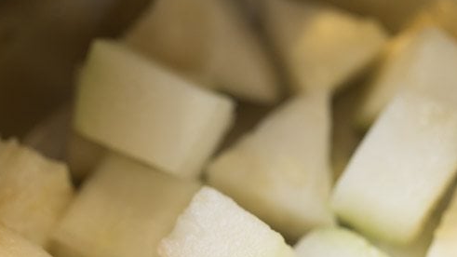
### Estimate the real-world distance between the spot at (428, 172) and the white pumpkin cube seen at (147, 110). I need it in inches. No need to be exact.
approximately 3 in

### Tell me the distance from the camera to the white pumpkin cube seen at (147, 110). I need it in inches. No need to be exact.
approximately 15 in

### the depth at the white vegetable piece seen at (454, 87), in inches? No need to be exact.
approximately 15 in

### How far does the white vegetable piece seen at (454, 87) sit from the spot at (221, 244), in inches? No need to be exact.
approximately 3 in

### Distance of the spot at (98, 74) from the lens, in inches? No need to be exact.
approximately 15 in

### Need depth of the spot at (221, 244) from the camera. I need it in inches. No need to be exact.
approximately 13 in

